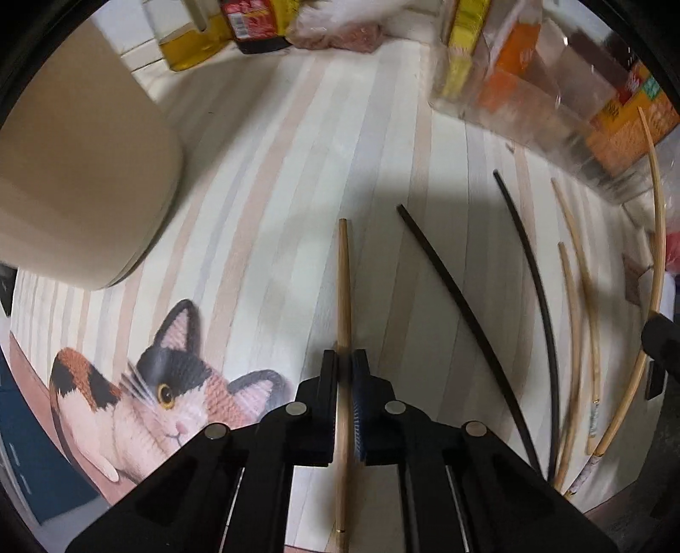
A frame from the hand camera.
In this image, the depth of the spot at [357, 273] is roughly 0.137 m.
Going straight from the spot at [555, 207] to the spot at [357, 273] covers 0.166 m.
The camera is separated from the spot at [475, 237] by 0.142 m.
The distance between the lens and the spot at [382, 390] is 0.090 m.
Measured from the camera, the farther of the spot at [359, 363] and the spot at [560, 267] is the spot at [560, 267].
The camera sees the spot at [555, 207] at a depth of 0.147 m.
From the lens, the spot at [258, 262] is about 0.138 m away.
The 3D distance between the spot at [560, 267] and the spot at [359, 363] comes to 0.158 m.
